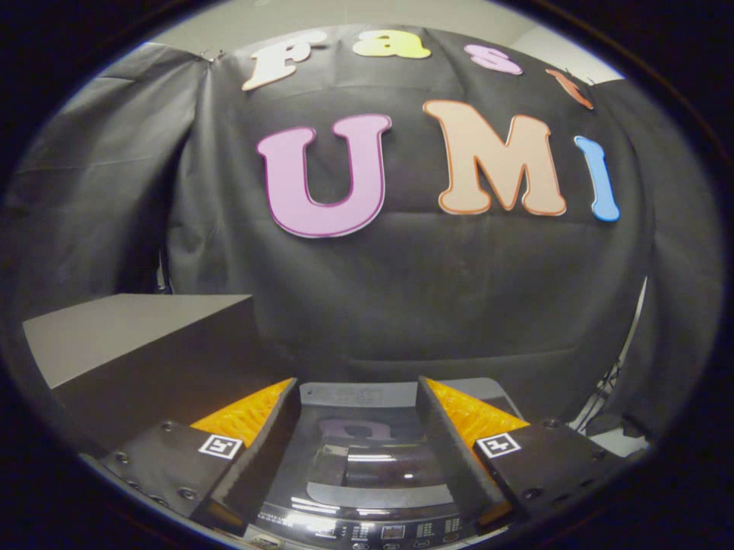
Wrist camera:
Prompt: Give the depth of the black cloth wall at column 405, row 290 relative to the camera.
Response: about 54.4 centimeters

Prompt: For this photo, is the point at column 306, row 205 or the washing machine at column 359, row 394 closer to the camera?
Response: the washing machine at column 359, row 394

Prompt: Checking: how far is the point at column 293, row 353 from my camera right now?
Response: about 61.8 centimeters

Prompt: closer one? the point at column 256, row 143 / the point at column 202, row 425
Response: the point at column 202, row 425

Prompt: Estimate depth: the point at column 273, row 283.
Response: about 58.0 centimeters

Prompt: Say the depth of the point at column 427, row 354.
Response: about 57.1 centimeters

Prompt: Quick check: how far is the black cloth wall at column 405, row 290 from the washing machine at column 359, row 394?
Response: about 26.9 centimeters

